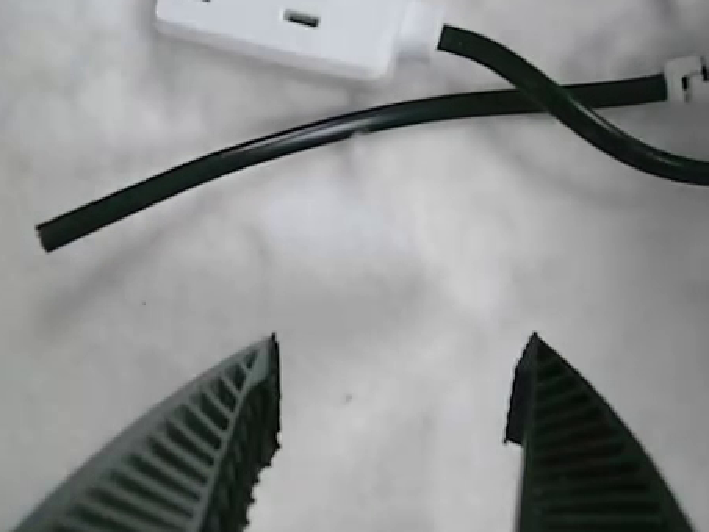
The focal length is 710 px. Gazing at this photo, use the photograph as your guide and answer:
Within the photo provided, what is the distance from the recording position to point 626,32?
0.14m

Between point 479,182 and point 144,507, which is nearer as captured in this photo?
point 144,507

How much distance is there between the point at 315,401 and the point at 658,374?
0.07 metres

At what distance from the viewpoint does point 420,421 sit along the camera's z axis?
0.15 metres

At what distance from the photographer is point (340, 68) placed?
0.434ft

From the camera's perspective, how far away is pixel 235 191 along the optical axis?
0.507ft

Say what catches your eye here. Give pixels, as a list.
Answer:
- loose black cable [288, 144]

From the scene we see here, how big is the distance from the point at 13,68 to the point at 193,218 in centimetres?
5.6

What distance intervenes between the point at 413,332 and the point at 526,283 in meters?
0.03

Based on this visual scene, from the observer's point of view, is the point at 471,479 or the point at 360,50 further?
the point at 471,479

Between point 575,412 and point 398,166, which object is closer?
point 575,412

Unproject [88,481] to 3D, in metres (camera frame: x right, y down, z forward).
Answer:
(-0.032, 0.026, 0.086)

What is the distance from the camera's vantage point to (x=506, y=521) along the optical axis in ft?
0.50

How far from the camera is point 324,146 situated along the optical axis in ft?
0.50

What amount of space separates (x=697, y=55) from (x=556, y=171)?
0.03 metres

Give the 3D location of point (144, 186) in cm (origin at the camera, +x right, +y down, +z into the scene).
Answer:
(-4.2, -1.6, 13.8)

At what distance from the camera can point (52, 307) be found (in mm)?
162

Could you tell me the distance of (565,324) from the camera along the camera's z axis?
0.487 feet
